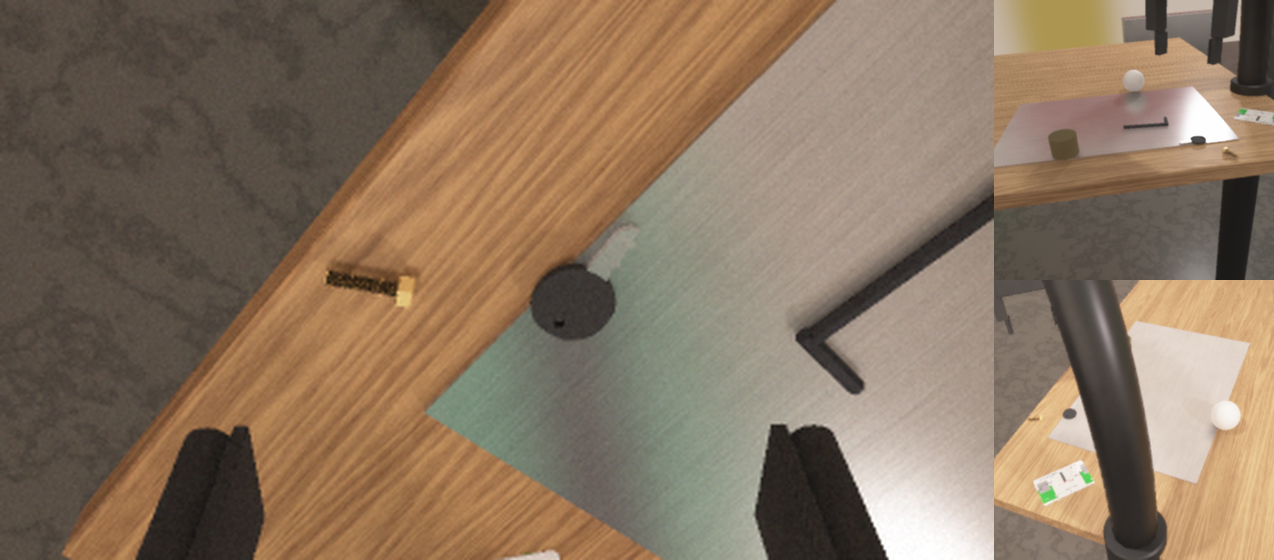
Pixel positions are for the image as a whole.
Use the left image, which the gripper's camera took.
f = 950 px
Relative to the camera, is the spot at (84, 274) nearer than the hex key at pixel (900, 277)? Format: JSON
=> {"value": false}
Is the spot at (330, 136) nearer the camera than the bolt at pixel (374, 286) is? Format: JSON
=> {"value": false}
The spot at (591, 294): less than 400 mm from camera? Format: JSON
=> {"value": true}
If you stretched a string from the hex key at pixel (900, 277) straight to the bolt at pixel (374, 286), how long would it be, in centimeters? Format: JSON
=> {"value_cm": 16.1}
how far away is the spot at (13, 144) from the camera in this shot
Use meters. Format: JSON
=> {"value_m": 1.154}
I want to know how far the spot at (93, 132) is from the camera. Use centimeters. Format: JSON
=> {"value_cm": 114.8}
